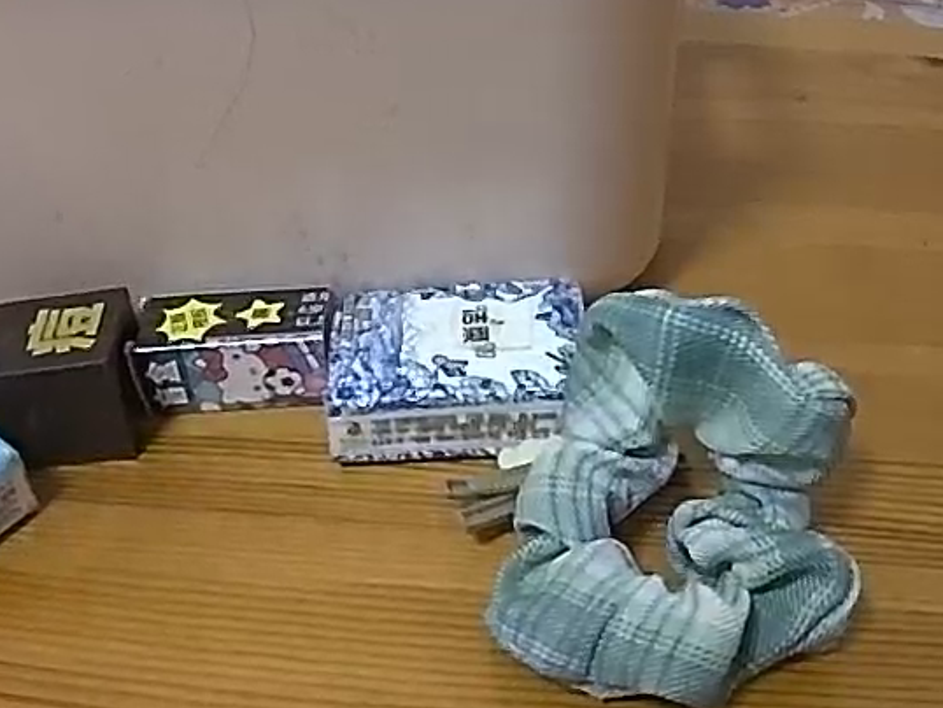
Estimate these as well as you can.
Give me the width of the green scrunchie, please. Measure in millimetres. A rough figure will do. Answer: 65
